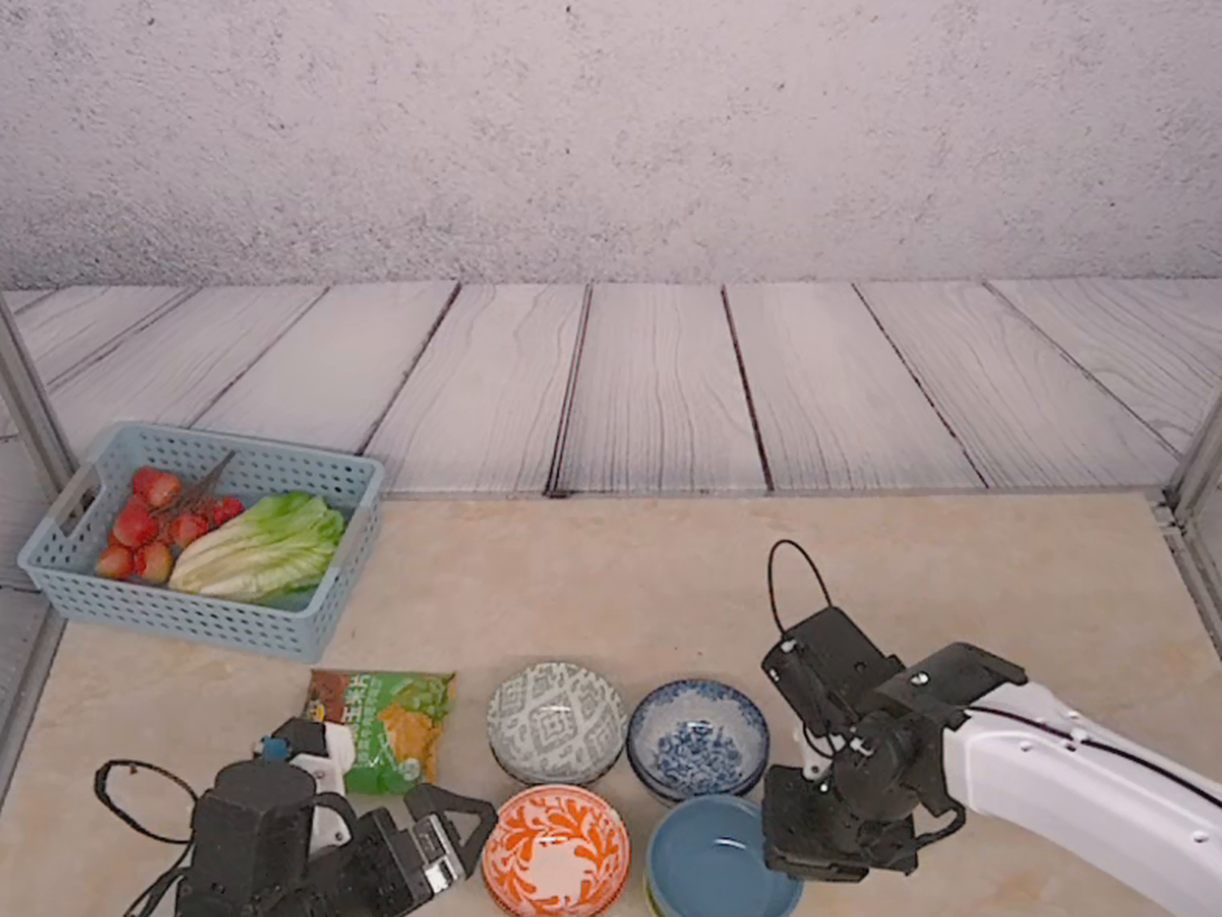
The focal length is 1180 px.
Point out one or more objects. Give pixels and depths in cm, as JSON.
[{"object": "green geometric pattern bowl", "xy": [554, 724], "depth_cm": 102.0}, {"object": "green lettuce", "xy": [280, 551], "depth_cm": 110.8}, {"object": "red strawberries", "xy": [162, 514], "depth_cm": 116.7}]
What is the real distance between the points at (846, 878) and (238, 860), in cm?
40.0
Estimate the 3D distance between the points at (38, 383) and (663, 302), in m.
0.61
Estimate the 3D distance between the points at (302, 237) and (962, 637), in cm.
71.6
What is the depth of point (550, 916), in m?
0.90
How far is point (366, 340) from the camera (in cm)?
112.5
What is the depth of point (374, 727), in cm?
100.4
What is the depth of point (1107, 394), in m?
1.18
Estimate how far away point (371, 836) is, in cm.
73.3
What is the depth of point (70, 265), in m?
1.06
